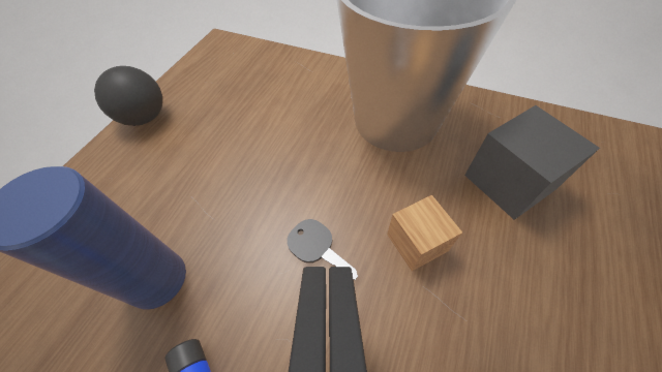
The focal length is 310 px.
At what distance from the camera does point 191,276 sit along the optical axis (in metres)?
0.177

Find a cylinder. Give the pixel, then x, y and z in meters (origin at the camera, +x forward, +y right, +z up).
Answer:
(86,238), at (0.110, -0.086, -0.018)

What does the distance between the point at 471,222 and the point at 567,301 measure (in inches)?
2.37

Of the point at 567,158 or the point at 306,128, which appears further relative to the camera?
the point at 306,128

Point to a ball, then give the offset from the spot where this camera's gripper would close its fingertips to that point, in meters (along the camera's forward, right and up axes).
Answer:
(128, 95), offset (0.091, -0.137, 0.101)

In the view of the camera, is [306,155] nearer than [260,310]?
No

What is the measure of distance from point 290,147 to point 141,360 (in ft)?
0.494

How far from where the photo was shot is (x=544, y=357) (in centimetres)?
14.9

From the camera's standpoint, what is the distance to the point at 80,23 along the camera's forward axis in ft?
4.920

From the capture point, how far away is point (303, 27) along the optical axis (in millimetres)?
1415

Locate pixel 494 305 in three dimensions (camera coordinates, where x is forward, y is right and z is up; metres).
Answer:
(0.163, 0.086, -0.063)

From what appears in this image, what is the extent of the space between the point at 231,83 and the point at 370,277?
0.663ft

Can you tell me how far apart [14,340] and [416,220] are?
8.56 inches

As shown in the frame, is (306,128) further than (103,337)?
Yes

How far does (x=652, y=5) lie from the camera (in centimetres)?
141.9

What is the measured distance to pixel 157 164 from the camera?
0.223 metres

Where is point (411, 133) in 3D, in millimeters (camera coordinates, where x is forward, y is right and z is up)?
(202, 52, 34)

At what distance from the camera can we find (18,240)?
0.097 meters

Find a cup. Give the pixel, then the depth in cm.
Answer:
(413,62), 15.0 cm

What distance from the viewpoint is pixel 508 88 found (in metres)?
1.145

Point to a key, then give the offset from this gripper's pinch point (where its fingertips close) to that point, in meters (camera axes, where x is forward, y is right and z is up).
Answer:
(314,244), offset (0.059, -0.008, 0.005)

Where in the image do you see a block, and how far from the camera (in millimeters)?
(422,231), 160 millimeters
